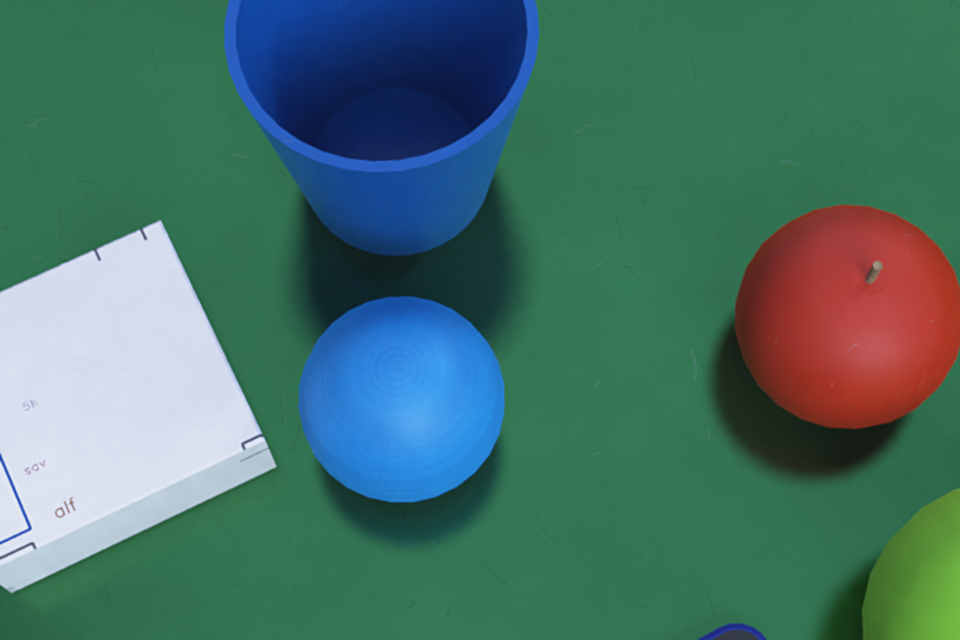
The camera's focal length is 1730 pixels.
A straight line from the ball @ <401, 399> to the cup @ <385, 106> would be 12.3 centimeters long.
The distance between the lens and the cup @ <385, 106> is 53.5 centimeters.
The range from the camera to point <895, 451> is 50.1 centimeters.
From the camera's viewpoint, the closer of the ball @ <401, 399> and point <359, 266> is the ball @ <401, 399>.
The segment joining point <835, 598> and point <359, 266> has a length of 17.0 centimeters.
